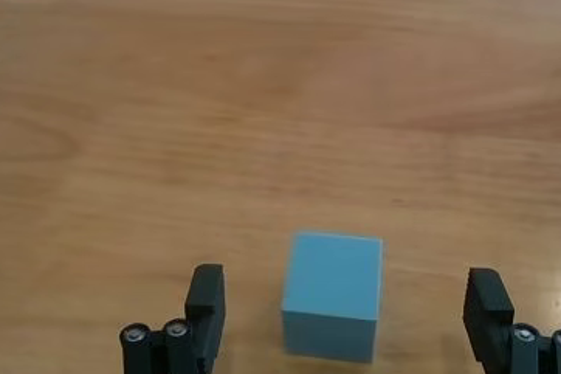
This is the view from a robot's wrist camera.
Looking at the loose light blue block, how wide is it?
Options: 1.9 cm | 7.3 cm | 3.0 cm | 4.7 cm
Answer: 3.0 cm
